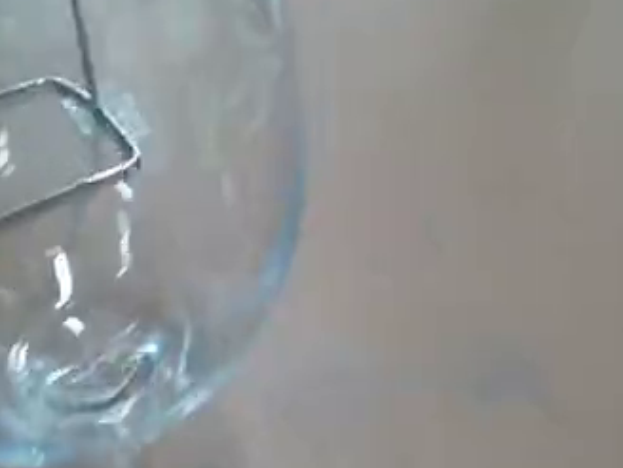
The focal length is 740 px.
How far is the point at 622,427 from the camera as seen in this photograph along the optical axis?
0.236 m

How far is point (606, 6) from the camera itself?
0.540m

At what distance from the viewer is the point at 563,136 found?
39.3 cm

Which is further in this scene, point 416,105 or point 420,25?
point 420,25

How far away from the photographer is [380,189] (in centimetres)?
35.9

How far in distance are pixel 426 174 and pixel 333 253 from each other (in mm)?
79

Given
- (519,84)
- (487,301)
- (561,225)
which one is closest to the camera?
(487,301)

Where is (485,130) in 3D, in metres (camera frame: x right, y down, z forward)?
(0.093, -0.055, 0.402)

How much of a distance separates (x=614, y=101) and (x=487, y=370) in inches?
9.06

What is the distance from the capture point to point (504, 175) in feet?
1.193

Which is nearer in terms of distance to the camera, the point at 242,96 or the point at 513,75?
the point at 242,96

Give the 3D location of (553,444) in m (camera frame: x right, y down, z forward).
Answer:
(0.078, 0.067, 0.232)

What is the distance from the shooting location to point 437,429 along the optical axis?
23.9cm

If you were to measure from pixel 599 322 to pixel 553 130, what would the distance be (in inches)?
5.96

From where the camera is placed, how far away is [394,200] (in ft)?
1.149

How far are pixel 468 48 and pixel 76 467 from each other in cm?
37.1

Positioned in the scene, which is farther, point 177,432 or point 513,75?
point 513,75

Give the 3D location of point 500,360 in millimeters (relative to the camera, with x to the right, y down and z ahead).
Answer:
(68, 46, 263)

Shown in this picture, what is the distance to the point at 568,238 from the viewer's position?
32.1 cm

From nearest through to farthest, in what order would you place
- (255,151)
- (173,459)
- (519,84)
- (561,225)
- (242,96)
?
(173,459) < (561,225) < (255,151) < (242,96) < (519,84)

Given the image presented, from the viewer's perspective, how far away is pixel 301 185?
1.179ft

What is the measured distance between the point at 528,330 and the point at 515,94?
0.658 ft

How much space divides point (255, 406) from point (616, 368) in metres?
0.128
